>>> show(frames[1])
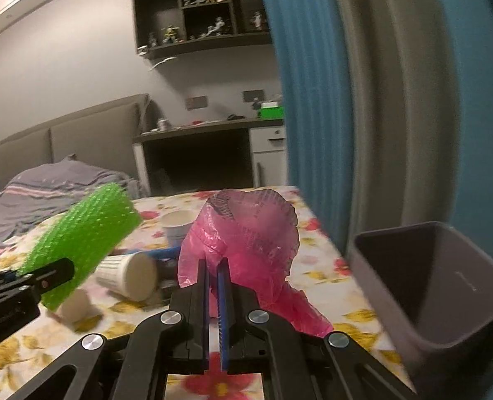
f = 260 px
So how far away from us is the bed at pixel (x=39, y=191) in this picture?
Approximately 1.39 m.
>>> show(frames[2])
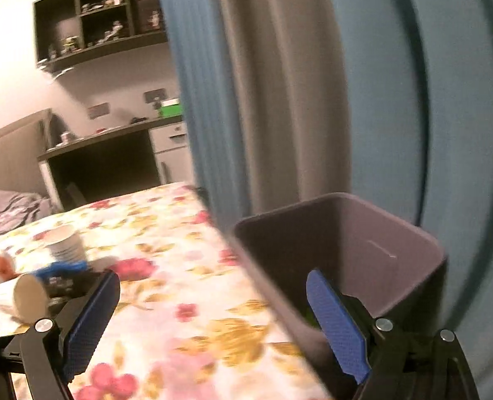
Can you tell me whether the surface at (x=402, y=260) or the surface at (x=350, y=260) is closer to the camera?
The surface at (x=402, y=260).
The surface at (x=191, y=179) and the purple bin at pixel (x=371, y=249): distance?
Approximately 1.30 m.
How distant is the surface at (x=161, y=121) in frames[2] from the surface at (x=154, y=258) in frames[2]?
Approximately 1.19 m.
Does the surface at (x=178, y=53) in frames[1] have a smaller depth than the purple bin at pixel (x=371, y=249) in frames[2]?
No.
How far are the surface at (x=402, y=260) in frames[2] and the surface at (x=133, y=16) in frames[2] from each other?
Approximately 1.97 m.
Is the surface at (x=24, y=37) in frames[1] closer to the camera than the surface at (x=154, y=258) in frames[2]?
No.
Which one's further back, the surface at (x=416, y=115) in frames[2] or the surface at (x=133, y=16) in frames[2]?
The surface at (x=133, y=16) in frames[2].
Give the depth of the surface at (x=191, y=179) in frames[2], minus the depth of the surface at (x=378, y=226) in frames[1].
1.00 m.
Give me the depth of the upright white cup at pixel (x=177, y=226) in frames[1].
Approximately 0.38 m.
